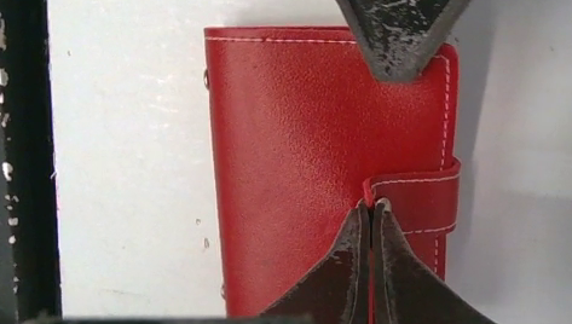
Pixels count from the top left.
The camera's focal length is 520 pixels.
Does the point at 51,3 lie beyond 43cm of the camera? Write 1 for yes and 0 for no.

0

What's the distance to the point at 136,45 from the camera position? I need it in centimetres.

~18.2cm

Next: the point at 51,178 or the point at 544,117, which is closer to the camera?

The point at 544,117

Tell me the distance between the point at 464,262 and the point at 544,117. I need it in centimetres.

~6.0cm

